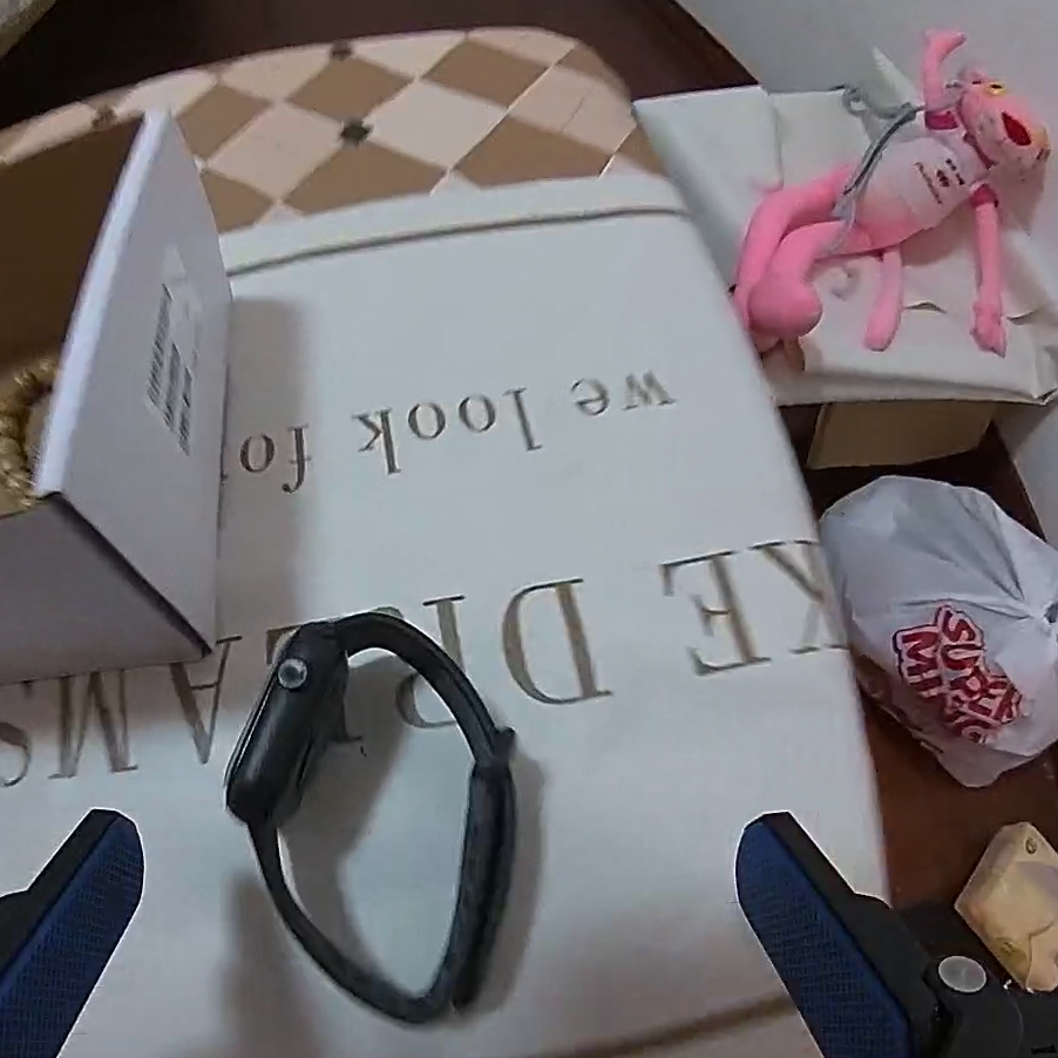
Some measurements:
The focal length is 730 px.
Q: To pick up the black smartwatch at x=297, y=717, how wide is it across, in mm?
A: 53 mm
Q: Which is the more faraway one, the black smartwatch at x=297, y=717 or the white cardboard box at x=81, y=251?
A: The white cardboard box
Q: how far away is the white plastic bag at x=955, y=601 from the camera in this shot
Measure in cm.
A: 44.4 cm
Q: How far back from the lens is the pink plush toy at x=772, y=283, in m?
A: 0.427 m
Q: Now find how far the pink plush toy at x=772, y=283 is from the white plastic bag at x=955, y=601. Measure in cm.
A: 27.1 cm
